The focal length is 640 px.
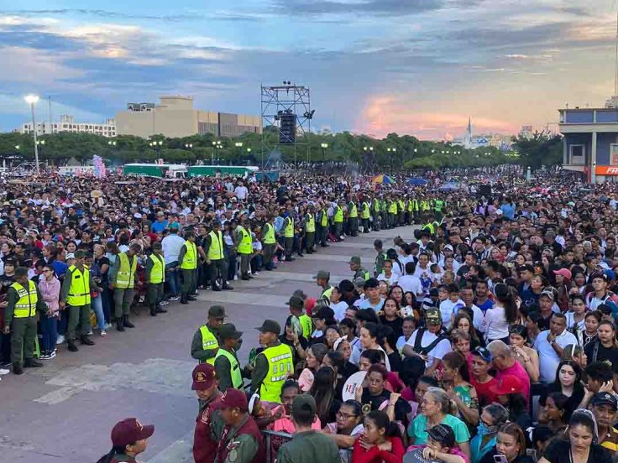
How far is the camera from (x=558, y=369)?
17.1 ft

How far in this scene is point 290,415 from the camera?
5122 millimetres

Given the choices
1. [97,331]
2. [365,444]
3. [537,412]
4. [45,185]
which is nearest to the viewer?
[365,444]

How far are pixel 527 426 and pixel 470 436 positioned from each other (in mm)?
469

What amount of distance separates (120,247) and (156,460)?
6.24 metres

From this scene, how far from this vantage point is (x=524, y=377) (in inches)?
208

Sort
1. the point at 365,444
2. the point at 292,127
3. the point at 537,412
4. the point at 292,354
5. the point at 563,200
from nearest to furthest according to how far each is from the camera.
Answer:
the point at 365,444, the point at 537,412, the point at 292,354, the point at 563,200, the point at 292,127

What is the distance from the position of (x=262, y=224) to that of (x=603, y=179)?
50.4 meters

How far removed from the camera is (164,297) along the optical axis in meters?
13.9

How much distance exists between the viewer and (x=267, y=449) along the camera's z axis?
4.94m

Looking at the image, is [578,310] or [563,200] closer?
[578,310]

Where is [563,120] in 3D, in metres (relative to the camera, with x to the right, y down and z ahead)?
(24.58, -10.78, 60.36)

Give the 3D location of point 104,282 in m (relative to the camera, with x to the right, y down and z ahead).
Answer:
(-3.66, 0.92, 11.78)

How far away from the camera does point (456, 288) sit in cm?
824

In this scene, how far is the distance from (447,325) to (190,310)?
22.8ft

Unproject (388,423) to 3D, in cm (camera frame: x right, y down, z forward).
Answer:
(56, 135, 442)

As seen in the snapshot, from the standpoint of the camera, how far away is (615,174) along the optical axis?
57.5 m

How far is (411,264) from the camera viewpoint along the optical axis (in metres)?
10.1

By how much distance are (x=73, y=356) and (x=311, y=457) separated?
729cm

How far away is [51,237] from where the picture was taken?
13.5m

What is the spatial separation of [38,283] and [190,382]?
291cm

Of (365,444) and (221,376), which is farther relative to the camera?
(221,376)

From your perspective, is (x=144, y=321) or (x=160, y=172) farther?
(x=160, y=172)
